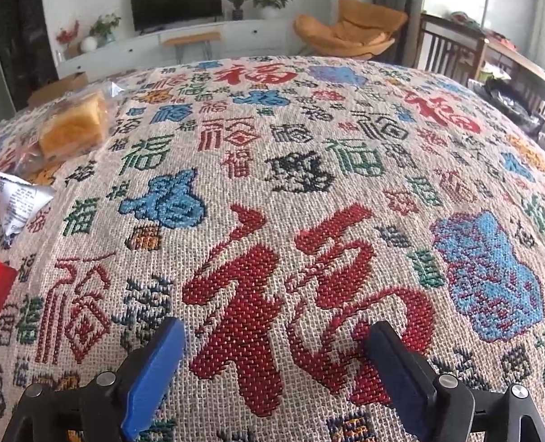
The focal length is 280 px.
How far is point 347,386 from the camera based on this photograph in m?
0.10

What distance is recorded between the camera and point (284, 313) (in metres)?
0.12

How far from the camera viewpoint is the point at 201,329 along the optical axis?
113mm

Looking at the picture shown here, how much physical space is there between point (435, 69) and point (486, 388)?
7.452 feet

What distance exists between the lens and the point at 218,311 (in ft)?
0.39

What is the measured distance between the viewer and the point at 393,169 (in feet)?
0.65

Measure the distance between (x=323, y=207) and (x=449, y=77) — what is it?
2.07 metres

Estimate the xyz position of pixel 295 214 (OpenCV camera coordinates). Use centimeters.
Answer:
(1.3, -0.4, 16.0)

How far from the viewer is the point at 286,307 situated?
12.0 centimetres

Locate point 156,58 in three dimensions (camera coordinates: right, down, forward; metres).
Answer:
(-1.074, -1.560, 2.134)

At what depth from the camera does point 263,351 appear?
4.18 inches

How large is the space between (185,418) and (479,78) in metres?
2.02

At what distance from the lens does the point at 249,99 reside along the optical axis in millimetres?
287

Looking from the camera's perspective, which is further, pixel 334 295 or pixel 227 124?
pixel 227 124

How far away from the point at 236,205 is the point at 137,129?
0.535ft

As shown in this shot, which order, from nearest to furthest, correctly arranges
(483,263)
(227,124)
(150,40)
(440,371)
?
(440,371)
(483,263)
(227,124)
(150,40)

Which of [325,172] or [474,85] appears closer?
[325,172]

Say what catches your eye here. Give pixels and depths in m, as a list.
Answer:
- woven cloth (278, 204): 0.167 m
